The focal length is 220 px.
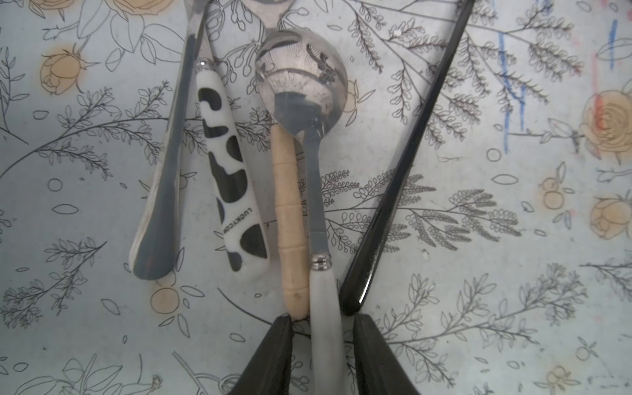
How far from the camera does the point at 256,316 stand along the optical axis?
0.099 metres

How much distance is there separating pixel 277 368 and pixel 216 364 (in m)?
0.050

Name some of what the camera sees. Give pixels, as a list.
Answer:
- white-handled spoon (316, 212)

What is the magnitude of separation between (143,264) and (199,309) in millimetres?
31

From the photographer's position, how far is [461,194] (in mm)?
99

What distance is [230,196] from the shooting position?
0.087 meters

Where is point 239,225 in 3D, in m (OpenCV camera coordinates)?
(-0.031, 0.010, 0.086)

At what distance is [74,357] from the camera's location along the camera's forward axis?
9.9 centimetres

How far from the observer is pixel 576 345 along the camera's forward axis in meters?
0.099

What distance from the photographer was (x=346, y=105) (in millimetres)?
99

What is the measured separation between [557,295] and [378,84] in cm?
11.9

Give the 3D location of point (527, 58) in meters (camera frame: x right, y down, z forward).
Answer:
(0.093, -0.059, 0.099)

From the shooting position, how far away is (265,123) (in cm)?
10.0

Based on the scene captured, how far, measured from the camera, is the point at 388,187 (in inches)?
3.84

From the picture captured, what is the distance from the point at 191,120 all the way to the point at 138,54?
36mm
